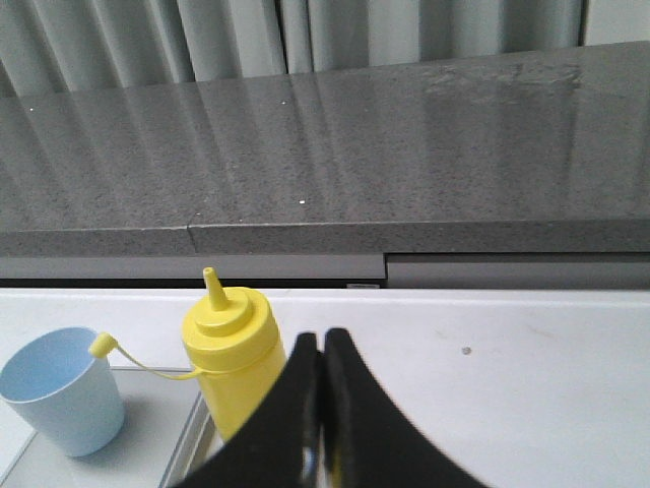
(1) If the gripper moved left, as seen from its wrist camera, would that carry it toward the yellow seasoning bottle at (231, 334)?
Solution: yes
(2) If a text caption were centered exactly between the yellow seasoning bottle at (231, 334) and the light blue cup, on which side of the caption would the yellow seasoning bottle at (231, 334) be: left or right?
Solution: right
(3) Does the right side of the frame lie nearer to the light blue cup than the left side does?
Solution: no
